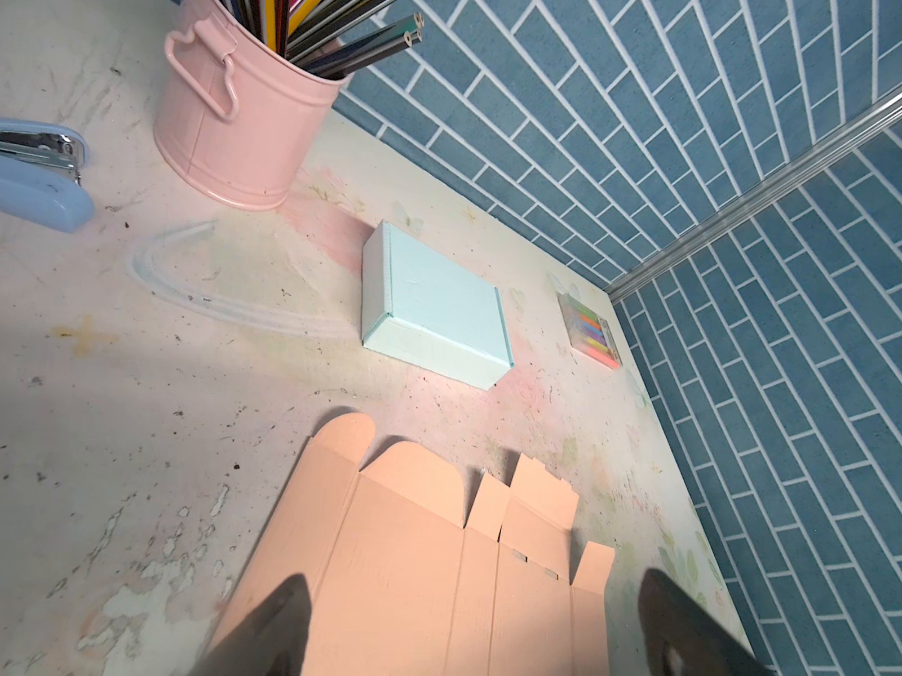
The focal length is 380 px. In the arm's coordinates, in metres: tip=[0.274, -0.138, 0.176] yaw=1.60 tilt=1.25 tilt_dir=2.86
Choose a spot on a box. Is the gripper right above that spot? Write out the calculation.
Box: at (414, 556)
Where the gripper would land: (239, 642)
Gap right in the picture ~ 0.102 m
Gap up in the picture ~ 0.053 m
Picture right, in the arm's axes = (cos(yaw), sin(yaw)) = (cos(1.60), sin(1.60)) = (-0.029, 1.000)
Picture up, in the arm's axes = (-sin(yaw), cos(yaw)) = (-1.000, -0.029)
Move = gap right * picture right + gap up * picture up = 0.102 * (-0.029, 1.000) + 0.053 * (-1.000, -0.029) = (-0.056, 0.100) m
Target = tip + move = (0.274, -0.138) + (-0.056, 0.100) = (0.218, -0.038) m
Length of the move = sqrt((-0.056)**2 + 0.100**2) = 0.115 m
Lined up (within 0.02 m)? 0.115 >= 0.02, so no
